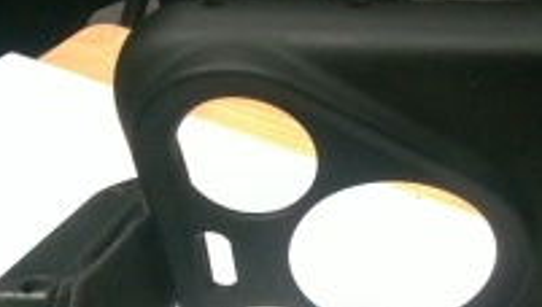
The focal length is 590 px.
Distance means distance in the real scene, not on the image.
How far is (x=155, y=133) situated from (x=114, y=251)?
17mm

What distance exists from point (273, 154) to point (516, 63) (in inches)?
14.06

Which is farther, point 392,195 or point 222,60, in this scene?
point 392,195

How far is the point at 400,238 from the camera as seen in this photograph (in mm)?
350

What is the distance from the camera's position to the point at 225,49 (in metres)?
0.07

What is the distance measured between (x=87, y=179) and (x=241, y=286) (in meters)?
0.36

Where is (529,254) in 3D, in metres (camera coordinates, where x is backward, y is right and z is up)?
(-0.075, 0.035, -0.014)

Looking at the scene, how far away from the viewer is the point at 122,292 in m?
0.08

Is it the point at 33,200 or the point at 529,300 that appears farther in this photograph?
the point at 33,200

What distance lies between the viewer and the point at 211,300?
8.8 cm

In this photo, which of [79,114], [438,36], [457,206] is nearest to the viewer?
[438,36]

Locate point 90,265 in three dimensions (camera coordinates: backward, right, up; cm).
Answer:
(-7.4, -2.2, -1.4)

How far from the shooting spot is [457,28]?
0.06m

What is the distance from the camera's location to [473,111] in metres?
0.07

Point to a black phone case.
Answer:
[478, 259]

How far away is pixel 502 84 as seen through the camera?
0.211 ft

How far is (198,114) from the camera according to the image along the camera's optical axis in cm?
49.0
